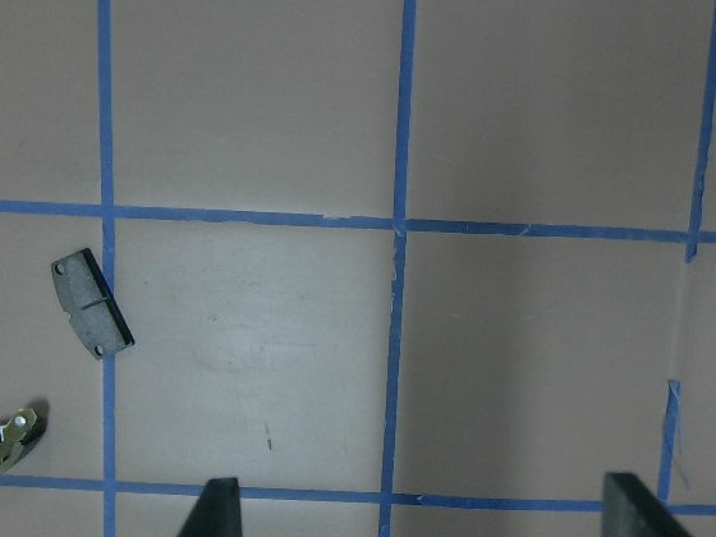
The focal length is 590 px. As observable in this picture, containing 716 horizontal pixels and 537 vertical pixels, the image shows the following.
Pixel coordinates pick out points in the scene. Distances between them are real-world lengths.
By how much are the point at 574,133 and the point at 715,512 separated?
0.355 m

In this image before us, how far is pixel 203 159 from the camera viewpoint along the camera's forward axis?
48.6 cm

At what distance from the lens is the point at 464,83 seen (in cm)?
47.4

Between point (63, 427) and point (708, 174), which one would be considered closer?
point (708, 174)

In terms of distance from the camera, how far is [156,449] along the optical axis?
51.6 centimetres

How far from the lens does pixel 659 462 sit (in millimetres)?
507

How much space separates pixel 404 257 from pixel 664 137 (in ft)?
0.758

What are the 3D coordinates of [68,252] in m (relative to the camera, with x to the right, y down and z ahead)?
(-0.240, -0.013, 0.497)

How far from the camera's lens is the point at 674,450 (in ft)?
1.659

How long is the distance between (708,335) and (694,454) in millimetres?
106

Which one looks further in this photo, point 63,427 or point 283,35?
point 63,427

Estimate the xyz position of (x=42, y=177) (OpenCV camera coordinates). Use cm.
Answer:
(-25.7, -7.5, 49.1)

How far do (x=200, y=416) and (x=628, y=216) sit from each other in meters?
0.397

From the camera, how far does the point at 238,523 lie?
144 mm

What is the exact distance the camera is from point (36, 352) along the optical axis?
50.8cm

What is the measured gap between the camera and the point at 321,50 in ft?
1.553

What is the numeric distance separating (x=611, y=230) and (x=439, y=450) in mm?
236

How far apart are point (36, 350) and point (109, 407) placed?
0.253ft

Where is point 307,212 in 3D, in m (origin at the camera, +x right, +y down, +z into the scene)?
(-0.041, -0.046, 0.489)

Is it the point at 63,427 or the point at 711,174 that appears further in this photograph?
the point at 63,427

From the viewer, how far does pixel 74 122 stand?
485mm
